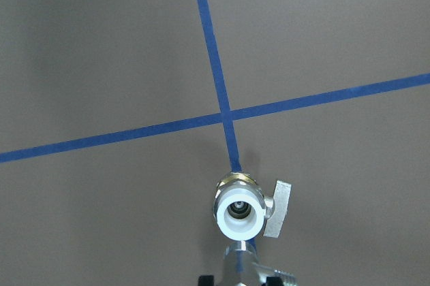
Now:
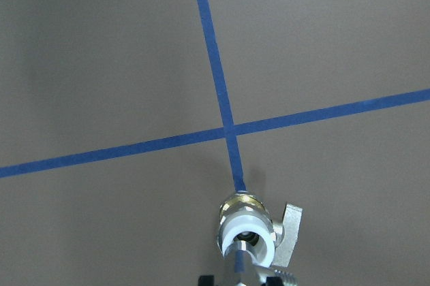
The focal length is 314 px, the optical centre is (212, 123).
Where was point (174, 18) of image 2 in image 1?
[175, 12]
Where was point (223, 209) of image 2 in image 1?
[219, 185]
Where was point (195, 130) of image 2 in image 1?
[195, 115]
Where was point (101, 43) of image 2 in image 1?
[108, 35]
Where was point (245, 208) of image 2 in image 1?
[239, 182]
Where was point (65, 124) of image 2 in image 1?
[74, 111]
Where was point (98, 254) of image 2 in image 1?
[105, 230]
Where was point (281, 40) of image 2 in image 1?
[274, 32]
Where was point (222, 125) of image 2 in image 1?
[219, 111]
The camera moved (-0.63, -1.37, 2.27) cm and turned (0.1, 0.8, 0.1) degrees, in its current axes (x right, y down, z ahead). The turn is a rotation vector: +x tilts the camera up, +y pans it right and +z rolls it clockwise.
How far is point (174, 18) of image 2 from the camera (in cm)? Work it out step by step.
Same point in image 1: (175, 12)
Lens distortion: small
Without the rotation = (175, 12) rotated by (-0.1, -0.8, -0.1) degrees = (170, 12)
Disparity in y = 12 - 18 = -6 px, too small to triangulate
Depth by eye ≈ 29.2 cm
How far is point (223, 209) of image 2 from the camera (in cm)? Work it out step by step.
Same point in image 1: (219, 185)
Lens distortion: small
Without the rotation = (219, 185) rotated by (-0.1, -0.8, -0.1) degrees = (215, 186)
Disparity in y = 186 - 209 = -23 px
Pixels from centre = 186 - 123 = 63 px
Depth = (focal length * move down - pixels from centre * move ahead) / disparity = (314 * (-1.37) - 63 * 2.27) / (-23) = (-430.18 - 143.01) / (-23) = -573.19 / (-23) = 24.9 cm
